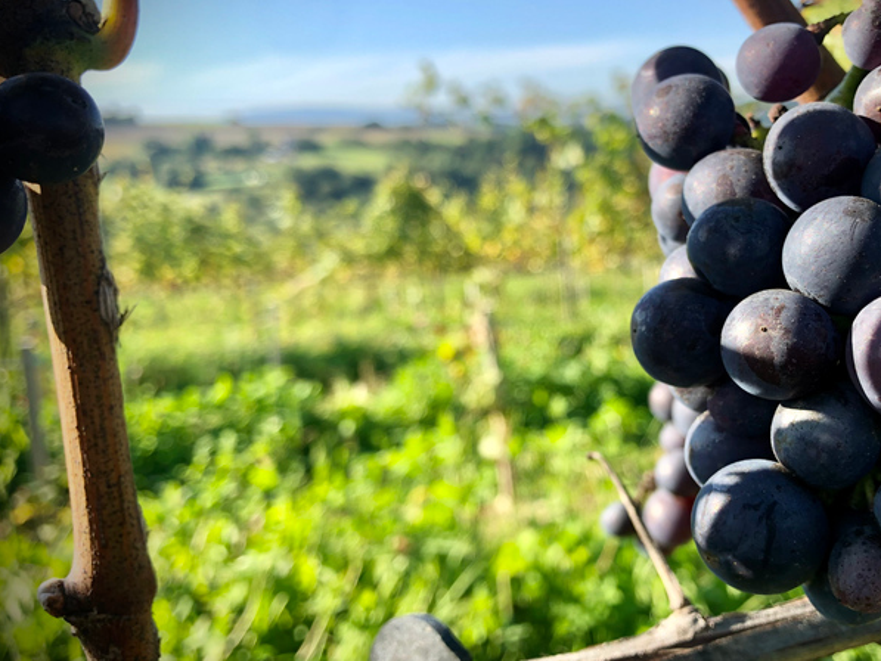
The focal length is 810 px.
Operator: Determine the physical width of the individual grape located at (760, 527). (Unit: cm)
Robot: approx. 1.6 cm
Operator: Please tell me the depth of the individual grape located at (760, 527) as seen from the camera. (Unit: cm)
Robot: approx. 9.0 cm
